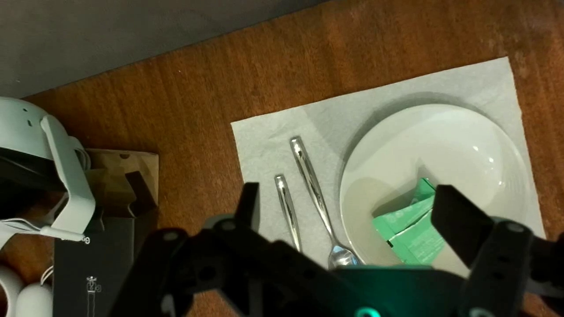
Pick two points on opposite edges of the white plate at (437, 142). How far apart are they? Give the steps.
Actual span: about 21.0 cm
Edges: (340, 207), (515, 148)
Span in pixels = sqrt((515 - 340)^2 + (207 - 148)^2) = 185 px
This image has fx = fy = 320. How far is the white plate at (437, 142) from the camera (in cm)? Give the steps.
Depth = focal length * actual span / span in pixels = 320 * 21.0 / 185 = 36.3 cm
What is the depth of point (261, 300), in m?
0.099
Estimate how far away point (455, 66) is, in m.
0.392
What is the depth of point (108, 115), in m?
0.402
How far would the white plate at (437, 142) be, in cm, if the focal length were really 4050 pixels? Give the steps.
Depth = focal length * actual span / span in pixels = 4050 * 21.0 / 185 = 459.7 cm
